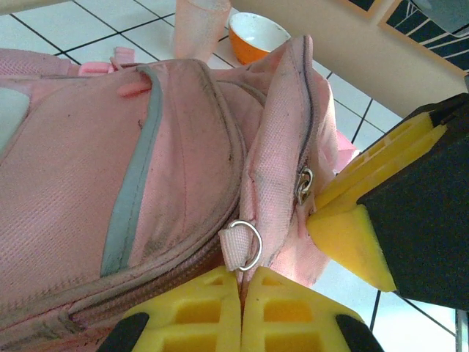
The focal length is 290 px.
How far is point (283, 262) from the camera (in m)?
0.110
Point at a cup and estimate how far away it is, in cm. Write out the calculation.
Pixel: (201, 18)
Endpoints: (175, 27), (222, 31)
Size in pixels = √((222 - 175)² + (31 - 27)²) = 47 px
True size ≈ 6.8 cm
Distance = focal length × true size / size in pixels = 290 × 6.8 / 47 = 42.0 cm
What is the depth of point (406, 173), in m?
0.086
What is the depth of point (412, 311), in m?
0.328
